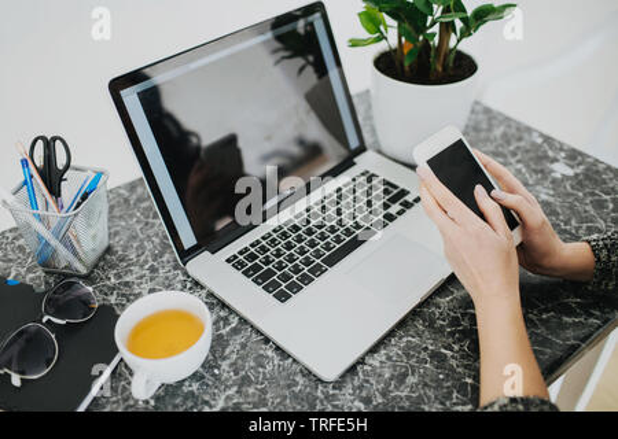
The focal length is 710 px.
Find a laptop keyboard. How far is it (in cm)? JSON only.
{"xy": [322, 235], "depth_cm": 82.9}
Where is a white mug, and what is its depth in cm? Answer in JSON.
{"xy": [168, 364], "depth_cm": 66.9}
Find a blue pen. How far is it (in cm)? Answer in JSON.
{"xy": [62, 224], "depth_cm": 75.5}
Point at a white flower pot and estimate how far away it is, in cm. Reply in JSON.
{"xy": [416, 111], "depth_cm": 89.3}
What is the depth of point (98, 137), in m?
0.998
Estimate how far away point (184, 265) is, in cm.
79.7
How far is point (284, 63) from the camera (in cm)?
85.9
